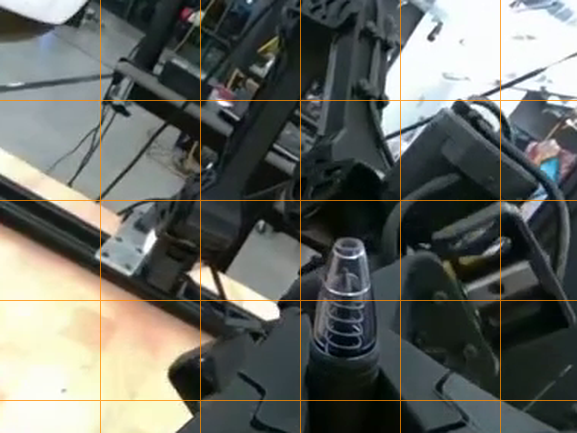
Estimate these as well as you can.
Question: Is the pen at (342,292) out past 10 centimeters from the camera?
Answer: nope

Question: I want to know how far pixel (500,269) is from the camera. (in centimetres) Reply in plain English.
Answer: Approximately 19.7 centimeters.

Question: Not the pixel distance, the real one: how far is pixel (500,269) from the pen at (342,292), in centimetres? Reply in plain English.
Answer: Straight line: 14.3 centimeters.

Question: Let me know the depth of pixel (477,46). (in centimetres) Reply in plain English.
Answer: Depth: 473.0 centimeters.

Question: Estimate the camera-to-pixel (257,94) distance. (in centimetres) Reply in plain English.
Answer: Close to 55.5 centimeters.

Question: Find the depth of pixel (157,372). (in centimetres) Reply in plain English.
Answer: About 50.6 centimeters.

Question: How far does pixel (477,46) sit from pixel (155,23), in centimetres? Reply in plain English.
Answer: 437.1 centimeters

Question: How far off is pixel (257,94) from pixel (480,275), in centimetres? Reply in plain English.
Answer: Looks like 40.4 centimeters.

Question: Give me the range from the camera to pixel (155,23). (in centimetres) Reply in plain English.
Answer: It's roughly 106.2 centimeters from the lens.

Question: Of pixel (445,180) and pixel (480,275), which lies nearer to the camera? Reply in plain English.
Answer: The closer one is pixel (480,275).

